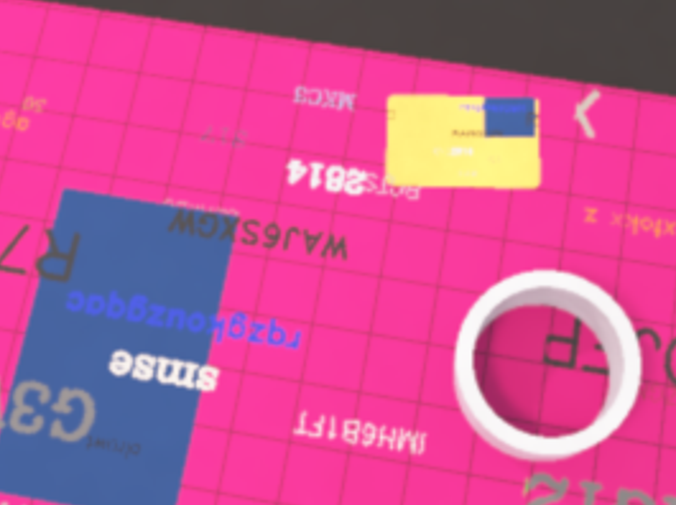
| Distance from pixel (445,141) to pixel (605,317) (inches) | 5.6 |
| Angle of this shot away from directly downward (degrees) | 14 |
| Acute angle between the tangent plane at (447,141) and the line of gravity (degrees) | 90 |
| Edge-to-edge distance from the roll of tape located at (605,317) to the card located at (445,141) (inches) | 2.3 |
